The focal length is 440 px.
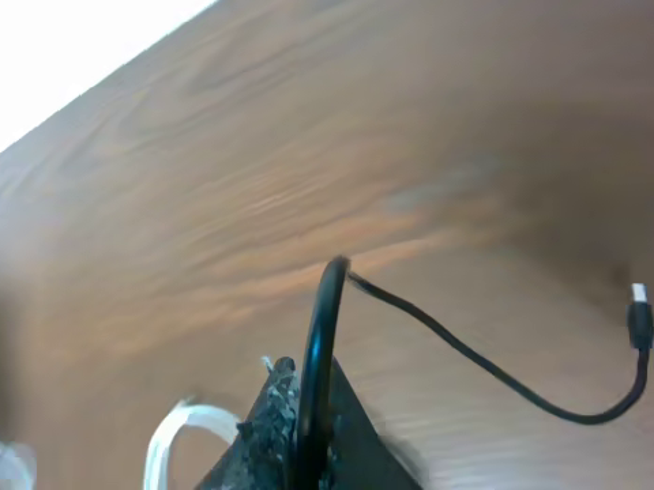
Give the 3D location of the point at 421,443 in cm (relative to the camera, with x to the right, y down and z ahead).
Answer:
(5.3, 11.1, 25.3)

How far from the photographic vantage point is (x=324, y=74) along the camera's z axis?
1.171 ft

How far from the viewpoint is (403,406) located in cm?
26.2

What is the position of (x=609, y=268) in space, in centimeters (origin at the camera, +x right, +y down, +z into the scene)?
(14.5, 1.2, 23.7)

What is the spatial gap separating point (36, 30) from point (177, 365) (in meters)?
0.396

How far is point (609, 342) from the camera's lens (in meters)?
0.228

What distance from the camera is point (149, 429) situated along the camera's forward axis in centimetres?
33.9

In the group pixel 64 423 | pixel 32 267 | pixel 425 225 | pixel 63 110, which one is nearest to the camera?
pixel 425 225

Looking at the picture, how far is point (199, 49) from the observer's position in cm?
44.0

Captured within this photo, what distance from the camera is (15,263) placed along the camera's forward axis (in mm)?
491

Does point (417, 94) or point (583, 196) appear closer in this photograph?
point (583, 196)

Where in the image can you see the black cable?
[474, 361]

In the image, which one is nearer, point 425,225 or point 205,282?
point 425,225

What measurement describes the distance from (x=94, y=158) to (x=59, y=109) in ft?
0.444

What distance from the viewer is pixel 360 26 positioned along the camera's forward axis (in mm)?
354

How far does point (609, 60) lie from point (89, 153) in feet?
1.589

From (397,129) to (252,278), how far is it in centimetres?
15.1

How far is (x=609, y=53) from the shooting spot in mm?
266
